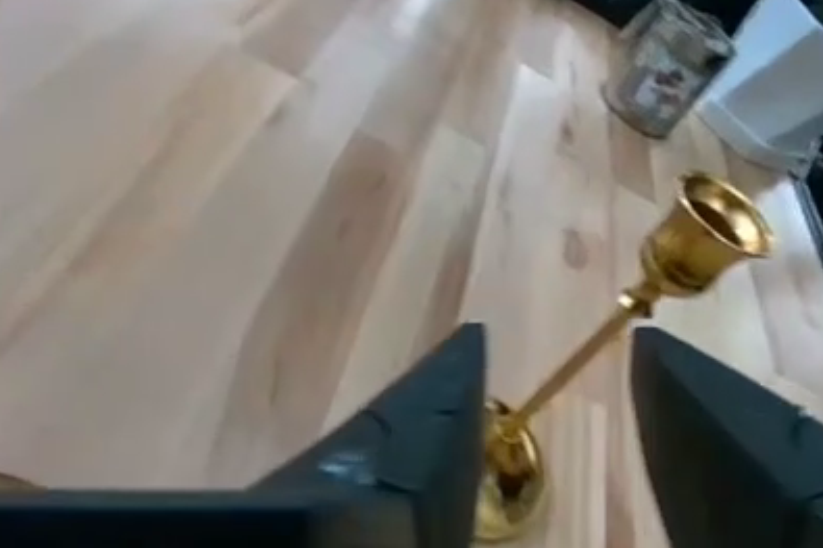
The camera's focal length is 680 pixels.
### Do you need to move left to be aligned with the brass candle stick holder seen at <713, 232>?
Nope.

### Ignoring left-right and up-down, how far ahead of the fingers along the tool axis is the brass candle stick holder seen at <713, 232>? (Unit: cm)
Depth-wise, along the approach, the brass candle stick holder seen at <713, 232> lies in front of the fingers by 8.1cm.

